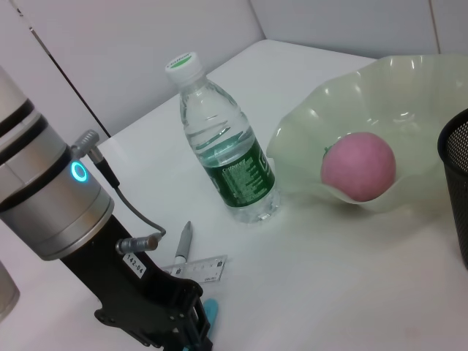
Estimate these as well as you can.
Prompt: Determine whether the bottle is narrower than 9 cm. Answer yes or no.
Response: yes

Prompt: Can you see whether the pink peach or the green fruit plate is farther from the camera? Tell me briefly.
Response: The green fruit plate, it's more distant.

Prompt: Compute the depth of the bottle in camera coordinates. Tell me briefly.
Response: It's about 40.4 cm away.

Prompt: From end to end, how long is the bottle? Tell me briefly.
Response: Roughly 17.9 cm.

